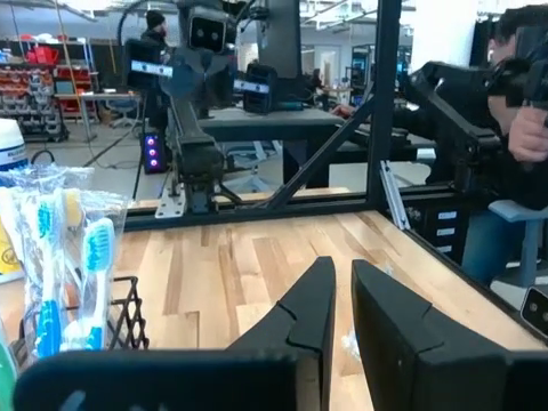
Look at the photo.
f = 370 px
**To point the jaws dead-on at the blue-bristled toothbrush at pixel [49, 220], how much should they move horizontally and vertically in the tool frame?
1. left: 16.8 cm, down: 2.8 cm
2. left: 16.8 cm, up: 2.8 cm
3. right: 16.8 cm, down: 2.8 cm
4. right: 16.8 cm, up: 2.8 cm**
1

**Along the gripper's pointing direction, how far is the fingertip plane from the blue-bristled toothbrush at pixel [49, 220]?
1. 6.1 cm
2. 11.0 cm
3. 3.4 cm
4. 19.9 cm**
2

